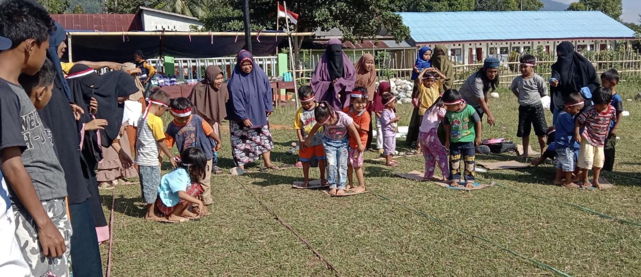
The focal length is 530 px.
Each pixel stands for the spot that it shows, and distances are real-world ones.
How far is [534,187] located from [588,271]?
262 centimetres

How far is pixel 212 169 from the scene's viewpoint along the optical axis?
7934mm

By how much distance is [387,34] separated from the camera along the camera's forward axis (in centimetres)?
3241

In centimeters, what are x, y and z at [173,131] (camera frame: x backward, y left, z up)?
(-604, 166, 8)

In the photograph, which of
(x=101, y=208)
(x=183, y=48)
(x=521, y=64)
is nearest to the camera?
(x=101, y=208)

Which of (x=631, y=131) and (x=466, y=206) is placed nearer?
(x=466, y=206)

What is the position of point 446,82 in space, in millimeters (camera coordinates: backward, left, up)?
(-9039, -2131, 957)

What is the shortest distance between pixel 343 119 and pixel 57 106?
11.7ft

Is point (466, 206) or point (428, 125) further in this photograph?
point (428, 125)

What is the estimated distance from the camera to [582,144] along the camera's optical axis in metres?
6.30

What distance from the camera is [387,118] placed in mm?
8289

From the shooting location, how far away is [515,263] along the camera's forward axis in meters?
4.13

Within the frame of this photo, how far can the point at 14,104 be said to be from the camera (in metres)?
2.21

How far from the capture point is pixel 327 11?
22.3 meters

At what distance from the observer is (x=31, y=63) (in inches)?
94.7

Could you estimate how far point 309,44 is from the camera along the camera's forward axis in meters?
27.7

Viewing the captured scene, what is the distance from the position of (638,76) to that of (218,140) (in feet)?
70.9

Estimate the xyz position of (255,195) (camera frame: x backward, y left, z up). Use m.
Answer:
(-6.44, 0.79, -0.69)

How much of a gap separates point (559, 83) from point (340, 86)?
320 centimetres

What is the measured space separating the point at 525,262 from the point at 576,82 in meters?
4.46

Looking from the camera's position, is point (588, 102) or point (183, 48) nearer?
point (588, 102)

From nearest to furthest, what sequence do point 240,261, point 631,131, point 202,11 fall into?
point 240,261 < point 631,131 < point 202,11

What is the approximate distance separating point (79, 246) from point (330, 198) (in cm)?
352
